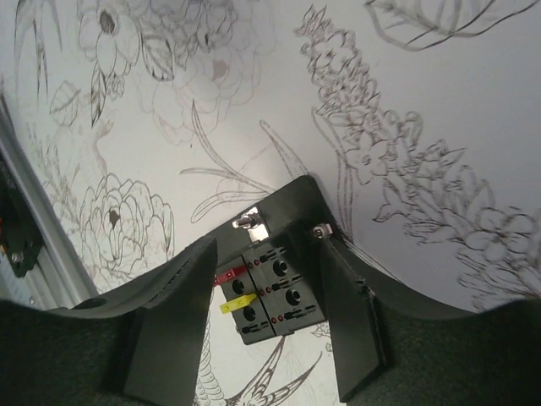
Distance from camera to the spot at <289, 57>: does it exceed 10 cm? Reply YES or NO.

YES

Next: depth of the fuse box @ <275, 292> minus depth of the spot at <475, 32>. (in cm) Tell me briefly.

The difference in camera distance, the fuse box @ <275, 292> minus the spot at <475, 32>, is 3.8 cm.

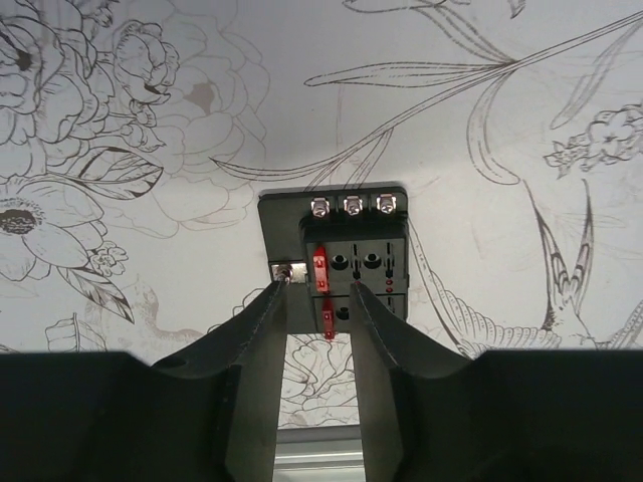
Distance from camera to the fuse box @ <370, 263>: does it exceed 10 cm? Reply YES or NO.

YES

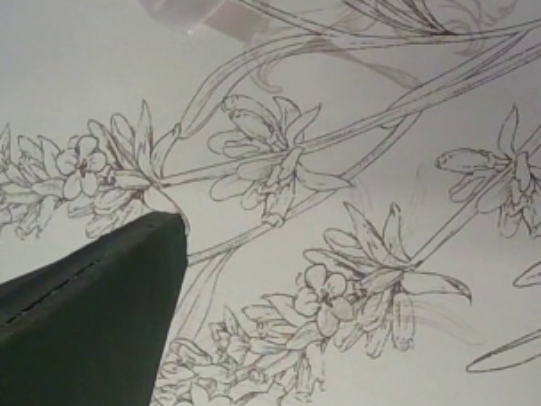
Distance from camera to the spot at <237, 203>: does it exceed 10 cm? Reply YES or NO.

YES

